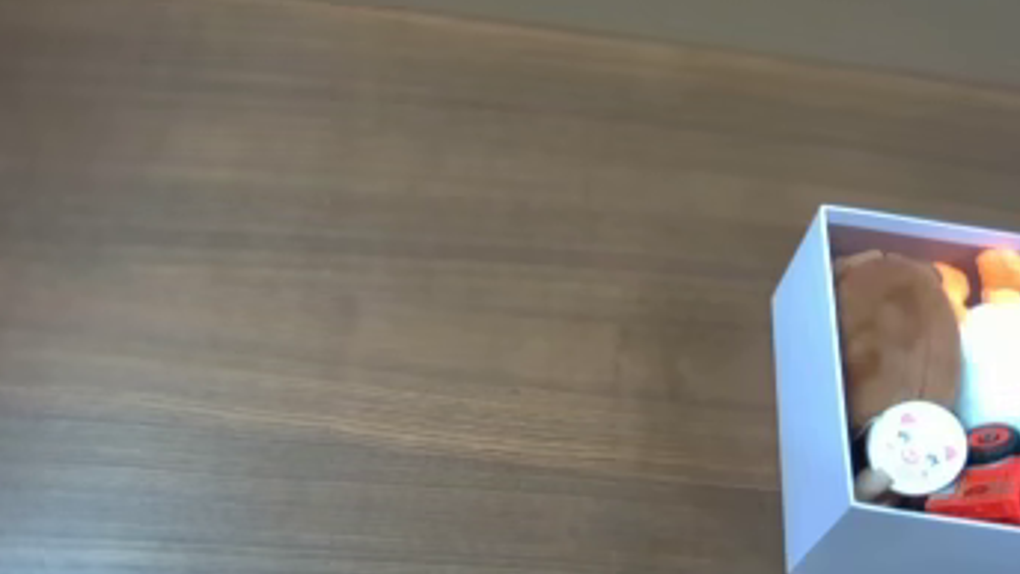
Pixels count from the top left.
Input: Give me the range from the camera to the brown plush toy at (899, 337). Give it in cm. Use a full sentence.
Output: From the lens, the brown plush toy at (899, 337) is about 50.8 cm away.
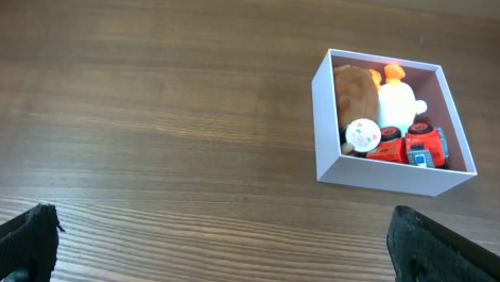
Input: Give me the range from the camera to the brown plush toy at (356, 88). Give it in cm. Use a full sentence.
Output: From the lens, the brown plush toy at (356, 88) is about 51.4 cm away.
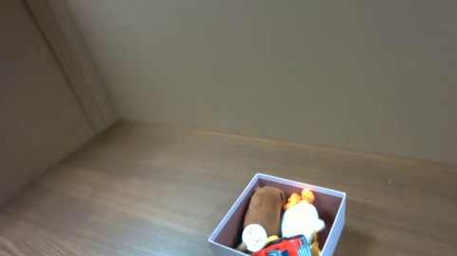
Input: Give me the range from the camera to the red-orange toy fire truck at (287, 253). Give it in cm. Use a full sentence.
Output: From the lens, the red-orange toy fire truck at (287, 253) is about 49.4 cm away.
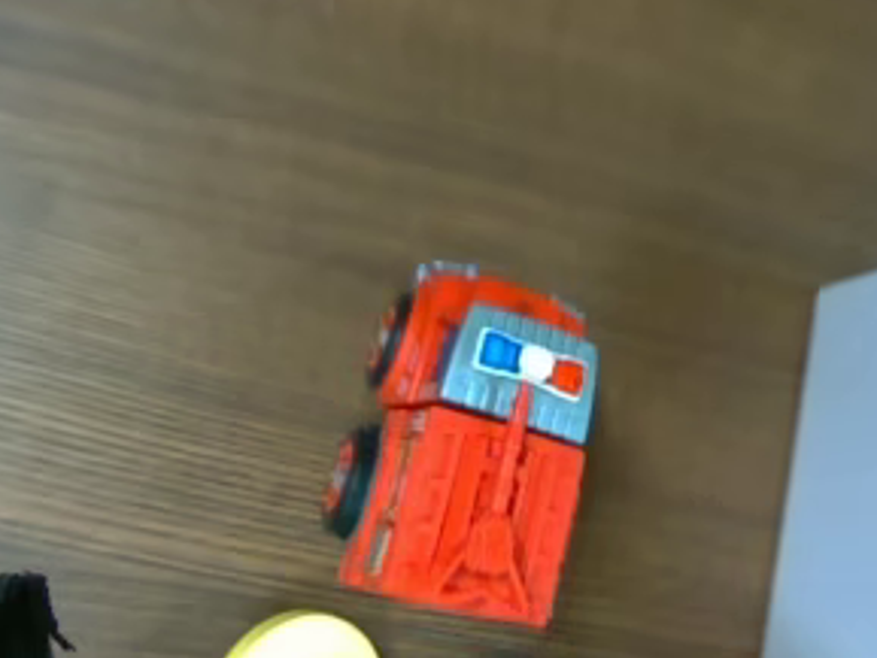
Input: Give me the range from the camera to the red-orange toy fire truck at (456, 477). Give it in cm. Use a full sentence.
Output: From the lens, the red-orange toy fire truck at (456, 477) is about 24.2 cm away.
